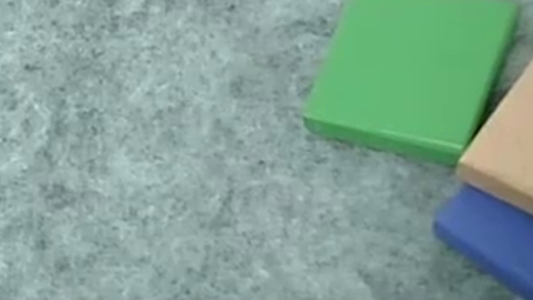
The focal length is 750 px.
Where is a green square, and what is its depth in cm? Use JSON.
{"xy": [410, 67], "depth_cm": 16.3}
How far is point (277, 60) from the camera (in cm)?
18.2
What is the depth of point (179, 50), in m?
0.191
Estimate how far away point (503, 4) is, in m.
0.161
